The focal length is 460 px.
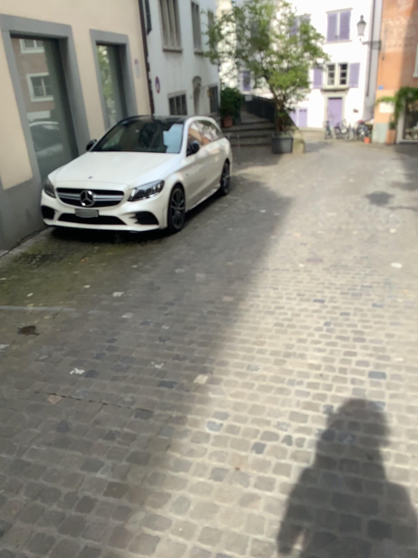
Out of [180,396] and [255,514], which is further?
[180,396]

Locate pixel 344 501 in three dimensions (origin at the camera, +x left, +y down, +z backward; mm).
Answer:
(-548, 920, -1850)

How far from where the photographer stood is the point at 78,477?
2.04m

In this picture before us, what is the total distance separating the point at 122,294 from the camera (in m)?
4.11

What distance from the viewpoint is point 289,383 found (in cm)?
264

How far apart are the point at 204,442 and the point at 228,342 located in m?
1.02

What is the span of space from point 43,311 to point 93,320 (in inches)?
21.4

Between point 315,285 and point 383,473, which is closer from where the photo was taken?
point 383,473

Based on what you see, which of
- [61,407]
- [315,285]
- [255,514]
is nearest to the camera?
[255,514]

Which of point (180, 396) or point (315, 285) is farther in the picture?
point (315, 285)

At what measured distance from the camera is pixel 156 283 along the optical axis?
431 cm

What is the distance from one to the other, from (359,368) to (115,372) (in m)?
1.49

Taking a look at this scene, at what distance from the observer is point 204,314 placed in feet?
11.8

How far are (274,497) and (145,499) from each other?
532 millimetres

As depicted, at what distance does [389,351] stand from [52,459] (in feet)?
6.81

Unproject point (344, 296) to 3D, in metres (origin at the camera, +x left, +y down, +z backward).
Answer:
(-1.11, 0.19, -3.76)

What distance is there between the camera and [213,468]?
2051 millimetres

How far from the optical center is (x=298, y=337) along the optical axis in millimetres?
3156

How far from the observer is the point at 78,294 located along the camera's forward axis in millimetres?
4203

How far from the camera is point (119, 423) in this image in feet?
7.85

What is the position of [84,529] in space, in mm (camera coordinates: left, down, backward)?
(477, 994, -1779)

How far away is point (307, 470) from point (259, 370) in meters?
0.83

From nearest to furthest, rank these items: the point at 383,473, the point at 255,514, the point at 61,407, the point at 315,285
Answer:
1. the point at 255,514
2. the point at 383,473
3. the point at 61,407
4. the point at 315,285
